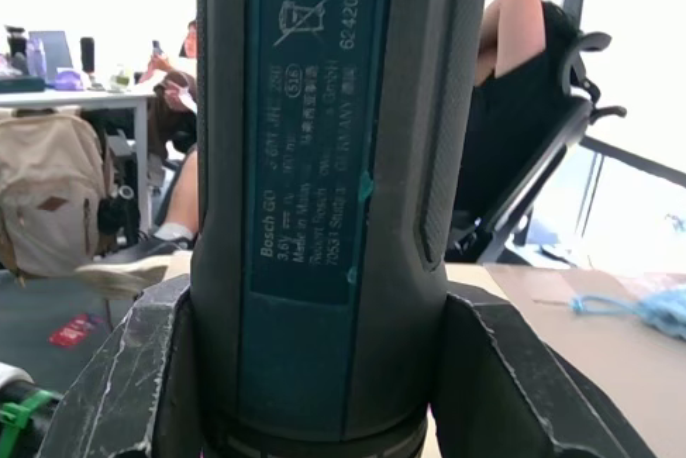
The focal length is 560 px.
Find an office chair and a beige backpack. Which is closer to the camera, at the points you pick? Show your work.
Office chair: at (576, 106), depth ≈ 111.3 cm
Beige backpack: at (48, 212), depth ≈ 124.0 cm
Compare the depths: 111.3 < 124.0
Answer: office chair
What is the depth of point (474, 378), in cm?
7.2
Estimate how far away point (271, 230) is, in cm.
6.9
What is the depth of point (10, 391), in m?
0.277
